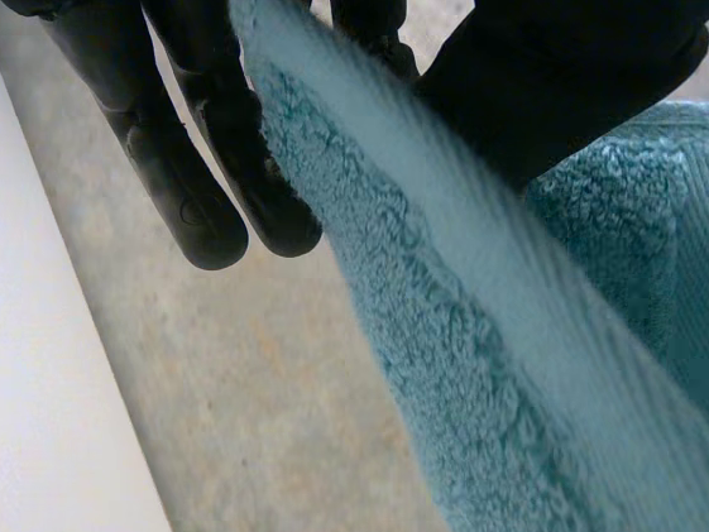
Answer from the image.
**Question:** Does the camera see the spot at x=29, y=331 at a greater distance than the spot at x=142, y=355? Answer yes or no.
**Answer:** no

**Question:** Give the depth of the spot at x=56, y=346 relative to the camera.
**Answer:** 63.7 cm

**Question:** Say how far the spot at x=23, y=279 is from the spot at x=56, y=346.
**Answer:** 9.9 cm

**Question:** Please report the distance between the lens and the spot at x=23, y=279.
**Answer:** 64.0 cm

**Question:** How far is the spot at x=57, y=315 from me, looking through this camera?
**Answer:** 67.4 cm

**Question:** So how far is the spot at x=408, y=506 from the spot at x=326, y=364?
**Answer:** 21.2 cm

**Question:** Looking at this photo, what's the depth of the spot at x=326, y=364?
**Answer:** 70.3 cm

